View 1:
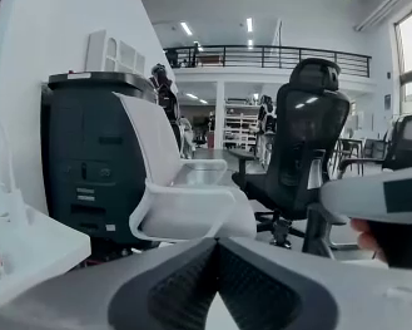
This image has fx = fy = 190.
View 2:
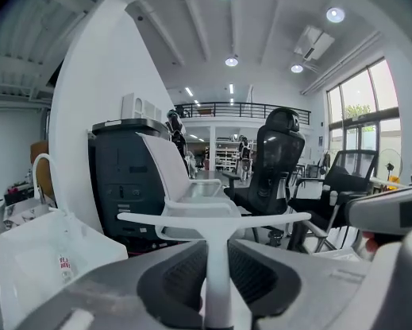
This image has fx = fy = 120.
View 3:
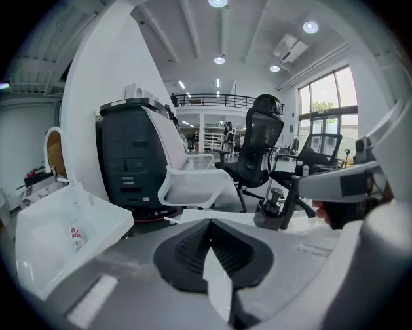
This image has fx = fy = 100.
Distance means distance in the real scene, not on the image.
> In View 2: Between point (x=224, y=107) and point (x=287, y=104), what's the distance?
292.9 cm
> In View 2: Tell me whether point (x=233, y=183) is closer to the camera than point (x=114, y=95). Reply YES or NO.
YES
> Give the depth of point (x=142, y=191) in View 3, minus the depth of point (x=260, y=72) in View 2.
-371.9 cm
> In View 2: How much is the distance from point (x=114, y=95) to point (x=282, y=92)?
622.5 cm
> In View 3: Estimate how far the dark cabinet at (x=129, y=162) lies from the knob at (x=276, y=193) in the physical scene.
86.3 cm
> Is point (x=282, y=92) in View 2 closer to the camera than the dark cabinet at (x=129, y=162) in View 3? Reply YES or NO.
NO
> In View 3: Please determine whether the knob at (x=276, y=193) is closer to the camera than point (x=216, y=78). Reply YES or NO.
YES
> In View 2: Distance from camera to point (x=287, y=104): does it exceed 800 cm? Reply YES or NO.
NO
